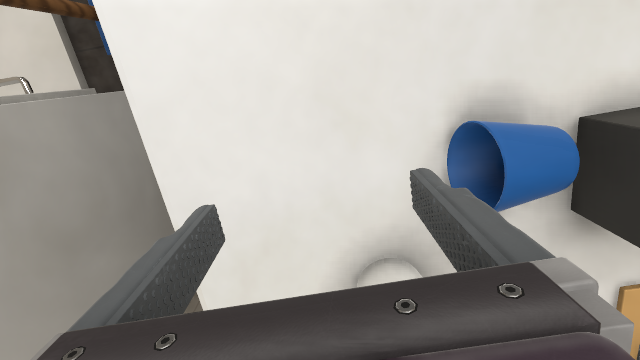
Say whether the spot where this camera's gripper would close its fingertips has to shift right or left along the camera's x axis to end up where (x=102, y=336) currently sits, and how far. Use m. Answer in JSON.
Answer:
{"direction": "left", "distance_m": 0.046}

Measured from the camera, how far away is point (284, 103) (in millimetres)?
304

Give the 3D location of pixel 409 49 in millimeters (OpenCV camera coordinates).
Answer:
(80, -117, 290)

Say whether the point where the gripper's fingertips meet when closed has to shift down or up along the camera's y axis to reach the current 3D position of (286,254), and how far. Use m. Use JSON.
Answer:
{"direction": "down", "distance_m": 0.067}

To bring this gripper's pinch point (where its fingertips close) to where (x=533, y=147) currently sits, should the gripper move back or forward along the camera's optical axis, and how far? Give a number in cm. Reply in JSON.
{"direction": "forward", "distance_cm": 6.7}

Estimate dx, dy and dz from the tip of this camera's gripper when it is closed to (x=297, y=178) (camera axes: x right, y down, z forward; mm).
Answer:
(-20, -17, 143)

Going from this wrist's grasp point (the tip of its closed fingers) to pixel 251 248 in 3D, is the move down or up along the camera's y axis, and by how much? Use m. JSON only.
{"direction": "down", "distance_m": 0.060}

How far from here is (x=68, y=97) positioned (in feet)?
2.57

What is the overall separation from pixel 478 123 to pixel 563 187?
92 millimetres

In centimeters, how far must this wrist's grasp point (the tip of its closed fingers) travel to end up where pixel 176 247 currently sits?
7.6

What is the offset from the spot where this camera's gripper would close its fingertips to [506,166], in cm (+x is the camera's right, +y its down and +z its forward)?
(14.3, -2.5, 5.7)

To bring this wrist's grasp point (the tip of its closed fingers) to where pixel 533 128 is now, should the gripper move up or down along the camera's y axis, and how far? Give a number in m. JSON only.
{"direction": "up", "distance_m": 0.058}

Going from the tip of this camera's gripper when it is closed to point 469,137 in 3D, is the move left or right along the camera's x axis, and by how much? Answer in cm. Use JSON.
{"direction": "right", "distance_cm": 14.6}

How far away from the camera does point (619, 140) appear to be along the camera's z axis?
0.889ft

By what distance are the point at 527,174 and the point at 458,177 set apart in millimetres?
76

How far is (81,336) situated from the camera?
7.4cm

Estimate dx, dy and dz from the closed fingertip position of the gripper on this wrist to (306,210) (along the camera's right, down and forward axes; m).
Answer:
(-0.011, 0.017, 0.155)

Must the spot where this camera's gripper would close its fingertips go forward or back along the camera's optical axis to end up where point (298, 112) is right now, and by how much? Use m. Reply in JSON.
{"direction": "forward", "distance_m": 0.121}

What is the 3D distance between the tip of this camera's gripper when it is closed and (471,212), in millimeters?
89

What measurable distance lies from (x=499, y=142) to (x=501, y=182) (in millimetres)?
87
